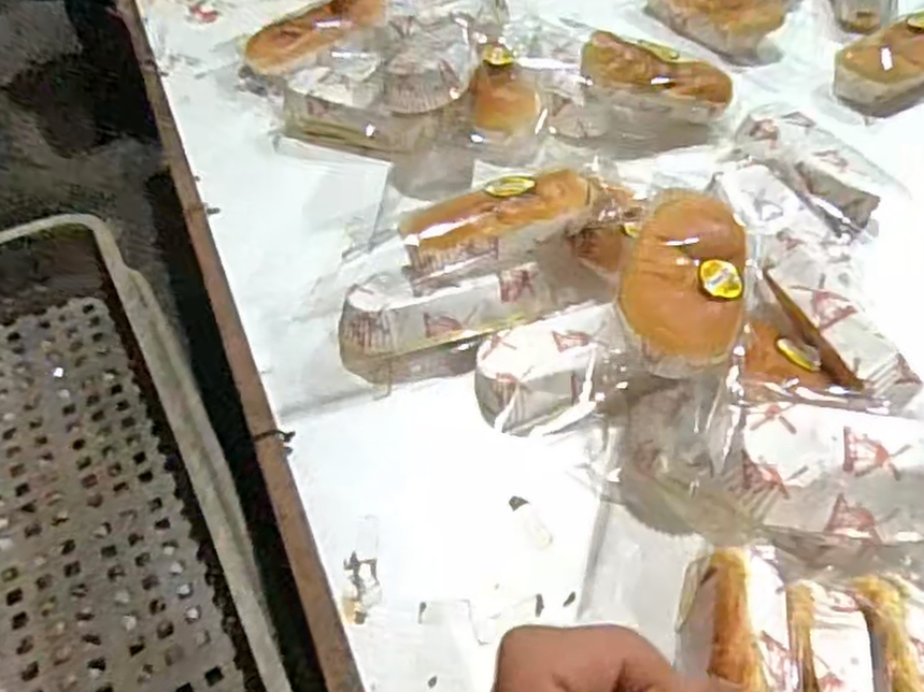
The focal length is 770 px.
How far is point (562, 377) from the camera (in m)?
0.51
